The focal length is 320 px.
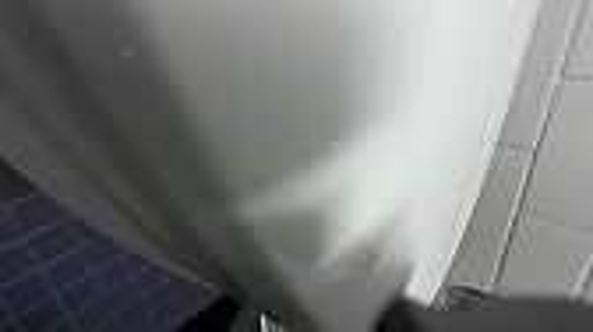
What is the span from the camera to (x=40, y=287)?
1.455 ft

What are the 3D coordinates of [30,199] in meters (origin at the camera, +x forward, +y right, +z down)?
(0.412, -0.341, 0.033)

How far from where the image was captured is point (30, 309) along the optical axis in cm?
43.9

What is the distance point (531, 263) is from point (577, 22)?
26.5 cm

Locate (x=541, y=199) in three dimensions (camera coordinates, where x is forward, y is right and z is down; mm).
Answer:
(357, 284, 28)

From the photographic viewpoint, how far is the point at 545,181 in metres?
0.350

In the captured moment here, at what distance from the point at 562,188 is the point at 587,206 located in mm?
28

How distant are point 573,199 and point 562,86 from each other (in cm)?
12.3

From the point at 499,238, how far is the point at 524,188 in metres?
0.073

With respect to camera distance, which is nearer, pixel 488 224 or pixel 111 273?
pixel 488 224

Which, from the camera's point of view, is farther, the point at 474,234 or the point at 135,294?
the point at 135,294

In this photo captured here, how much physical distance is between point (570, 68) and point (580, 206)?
146mm

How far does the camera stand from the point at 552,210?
35.3 centimetres

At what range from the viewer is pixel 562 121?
0.322 m

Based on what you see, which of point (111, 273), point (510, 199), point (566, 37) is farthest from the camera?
point (111, 273)

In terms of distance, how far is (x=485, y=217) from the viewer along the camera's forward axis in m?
0.402

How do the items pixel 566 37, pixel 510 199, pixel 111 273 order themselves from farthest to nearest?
pixel 111 273 > pixel 510 199 > pixel 566 37

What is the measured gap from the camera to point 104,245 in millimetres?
500

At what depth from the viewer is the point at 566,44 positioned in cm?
29.4

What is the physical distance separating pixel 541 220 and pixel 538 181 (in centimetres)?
4.7

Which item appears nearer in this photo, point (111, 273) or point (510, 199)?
point (510, 199)

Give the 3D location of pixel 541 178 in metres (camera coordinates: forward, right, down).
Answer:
(0.351, 0.280, 0.004)

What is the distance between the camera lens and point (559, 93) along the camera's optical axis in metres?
0.312
